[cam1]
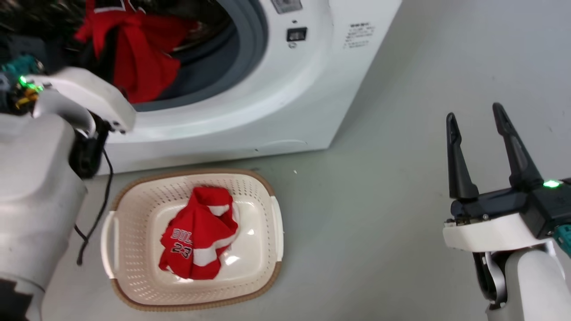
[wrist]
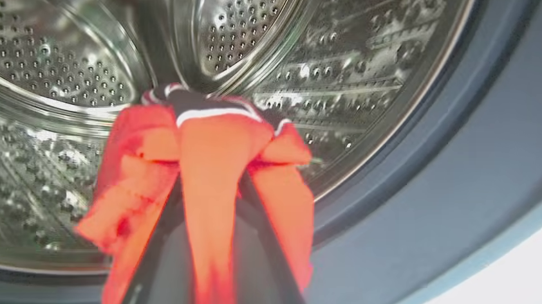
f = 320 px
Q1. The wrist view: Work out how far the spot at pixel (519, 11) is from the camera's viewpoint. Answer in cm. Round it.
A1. 17 cm

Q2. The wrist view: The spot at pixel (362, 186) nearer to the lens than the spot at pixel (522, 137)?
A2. no

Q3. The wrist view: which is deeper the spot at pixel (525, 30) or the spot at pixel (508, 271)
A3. the spot at pixel (508, 271)

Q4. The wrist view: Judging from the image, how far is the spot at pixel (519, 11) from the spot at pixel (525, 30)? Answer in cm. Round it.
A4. 1 cm

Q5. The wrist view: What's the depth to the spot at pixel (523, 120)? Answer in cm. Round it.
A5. 18 cm

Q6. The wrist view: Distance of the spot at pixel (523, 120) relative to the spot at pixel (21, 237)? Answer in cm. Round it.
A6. 30 cm

